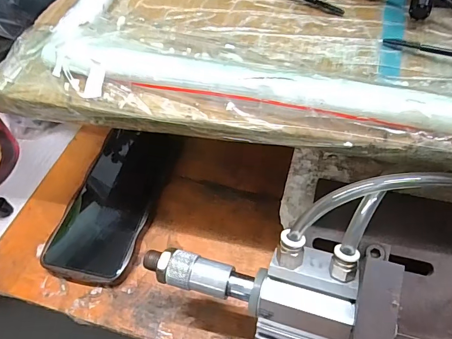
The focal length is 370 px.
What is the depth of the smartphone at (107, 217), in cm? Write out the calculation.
Edge pixels: (158, 133), (74, 281)
Physical size parallel to the image plane ≈ 16.1 cm
Size in pixels = √((158 - 74)² + (281 - 133)²) = 170 px
Distance = focal length × physical size / size in pixels = 370 × 16.1 / 170 = 35.0 cm
